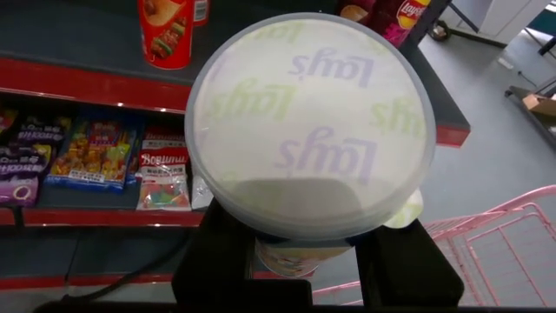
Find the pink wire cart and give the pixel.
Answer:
[512, 247]

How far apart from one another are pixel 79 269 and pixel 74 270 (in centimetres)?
1.4

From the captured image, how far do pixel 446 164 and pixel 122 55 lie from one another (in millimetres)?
2239

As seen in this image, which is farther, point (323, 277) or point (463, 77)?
point (463, 77)

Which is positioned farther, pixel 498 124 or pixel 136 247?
pixel 498 124

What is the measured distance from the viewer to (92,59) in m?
0.378

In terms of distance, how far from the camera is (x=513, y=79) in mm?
3049

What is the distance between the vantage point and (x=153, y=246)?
1023mm

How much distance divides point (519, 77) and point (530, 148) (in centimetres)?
113.5

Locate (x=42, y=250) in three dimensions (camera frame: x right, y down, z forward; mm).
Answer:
(-763, 298, 933)

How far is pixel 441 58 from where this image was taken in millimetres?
2848

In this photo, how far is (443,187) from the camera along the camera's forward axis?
1.961 meters

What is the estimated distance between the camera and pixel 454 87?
2664 millimetres

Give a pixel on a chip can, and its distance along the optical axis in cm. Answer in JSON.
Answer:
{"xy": [311, 122], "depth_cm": 7.4}

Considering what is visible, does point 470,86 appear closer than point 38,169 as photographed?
No

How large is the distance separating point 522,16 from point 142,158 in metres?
4.747

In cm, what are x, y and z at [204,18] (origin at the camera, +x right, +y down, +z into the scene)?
(-12.6, -24.3, 49.6)

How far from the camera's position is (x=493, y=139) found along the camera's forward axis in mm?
2372

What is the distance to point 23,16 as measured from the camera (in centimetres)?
39.4
